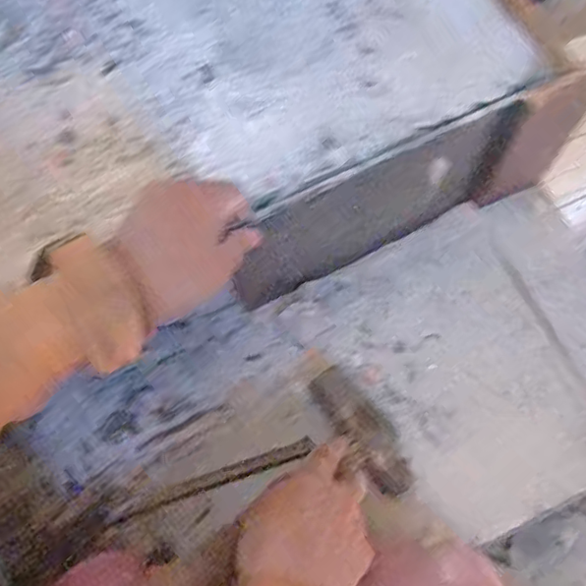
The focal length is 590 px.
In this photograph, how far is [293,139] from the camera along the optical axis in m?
0.449

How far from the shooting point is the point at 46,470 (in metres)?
0.527

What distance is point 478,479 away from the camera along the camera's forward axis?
0.528 m

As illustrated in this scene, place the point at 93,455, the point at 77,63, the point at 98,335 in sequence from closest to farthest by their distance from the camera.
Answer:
the point at 98,335, the point at 77,63, the point at 93,455

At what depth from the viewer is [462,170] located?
51.5cm

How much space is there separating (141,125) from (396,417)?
338 millimetres

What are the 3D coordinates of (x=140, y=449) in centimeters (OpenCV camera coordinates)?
(-14.1, 14.4, 53.9)

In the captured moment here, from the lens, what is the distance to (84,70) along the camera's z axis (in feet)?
1.553

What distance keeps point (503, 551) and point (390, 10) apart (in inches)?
21.78

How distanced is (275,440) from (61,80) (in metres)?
0.357

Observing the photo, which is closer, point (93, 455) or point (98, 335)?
point (98, 335)

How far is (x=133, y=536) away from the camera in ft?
1.672

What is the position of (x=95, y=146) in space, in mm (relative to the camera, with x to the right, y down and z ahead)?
(-151, -112, 449)

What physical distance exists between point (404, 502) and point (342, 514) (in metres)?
0.158

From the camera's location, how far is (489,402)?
0.550 metres

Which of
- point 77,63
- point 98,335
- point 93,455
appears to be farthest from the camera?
point 93,455

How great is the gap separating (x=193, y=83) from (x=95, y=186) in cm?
11.5

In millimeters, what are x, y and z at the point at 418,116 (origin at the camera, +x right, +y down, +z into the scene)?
(97, -137, 455)

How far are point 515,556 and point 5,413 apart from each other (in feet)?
1.777

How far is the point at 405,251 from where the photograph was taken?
1.958 ft

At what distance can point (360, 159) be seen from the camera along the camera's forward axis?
0.441 meters

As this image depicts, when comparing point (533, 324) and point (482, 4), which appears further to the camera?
point (533, 324)

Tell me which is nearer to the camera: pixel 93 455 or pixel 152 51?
pixel 152 51
